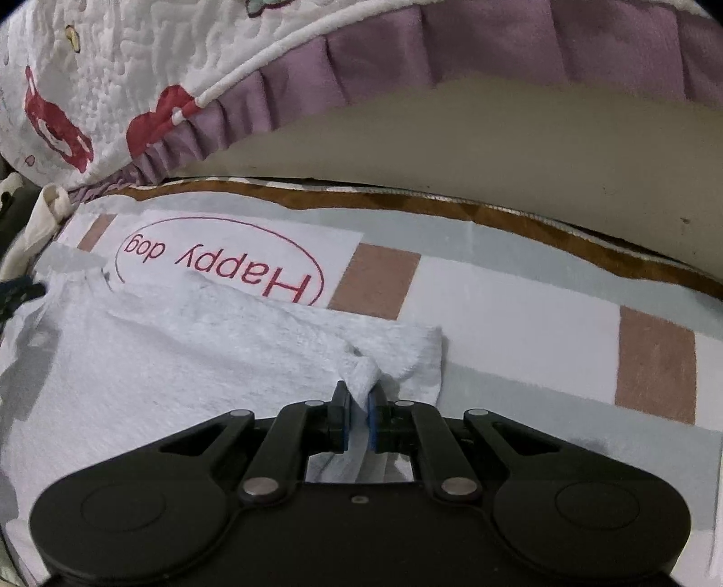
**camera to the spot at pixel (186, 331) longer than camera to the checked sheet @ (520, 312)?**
yes

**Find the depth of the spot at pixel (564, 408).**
15.0 centimeters

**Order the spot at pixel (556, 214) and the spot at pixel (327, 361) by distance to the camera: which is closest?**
the spot at pixel (327, 361)

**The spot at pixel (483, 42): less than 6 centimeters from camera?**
no

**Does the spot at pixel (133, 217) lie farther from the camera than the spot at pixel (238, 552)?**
yes

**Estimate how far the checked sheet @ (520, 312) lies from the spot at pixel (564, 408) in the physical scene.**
6.2 centimeters

